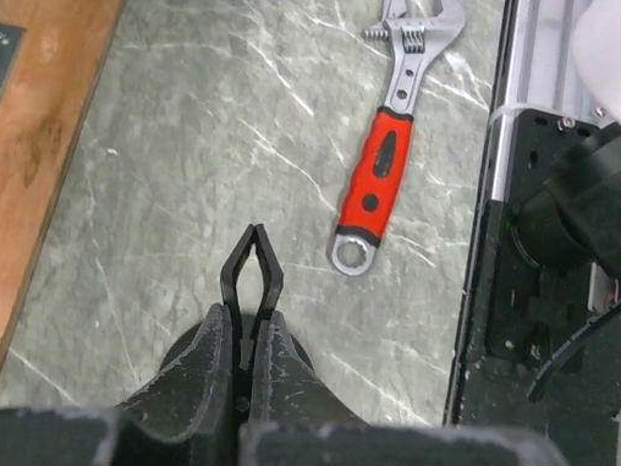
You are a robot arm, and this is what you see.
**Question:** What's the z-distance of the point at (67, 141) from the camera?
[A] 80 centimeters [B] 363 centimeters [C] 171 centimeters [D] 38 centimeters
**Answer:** [D]

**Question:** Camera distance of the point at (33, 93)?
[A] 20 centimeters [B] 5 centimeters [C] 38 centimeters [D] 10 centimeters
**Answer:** [C]

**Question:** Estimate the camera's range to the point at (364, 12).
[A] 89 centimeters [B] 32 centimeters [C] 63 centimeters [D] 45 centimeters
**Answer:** [D]

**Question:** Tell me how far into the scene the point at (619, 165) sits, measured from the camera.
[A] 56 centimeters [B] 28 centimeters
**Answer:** [B]

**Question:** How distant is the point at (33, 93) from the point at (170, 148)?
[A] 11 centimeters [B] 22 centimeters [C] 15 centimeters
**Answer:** [A]

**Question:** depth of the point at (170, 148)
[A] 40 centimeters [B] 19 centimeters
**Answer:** [A]

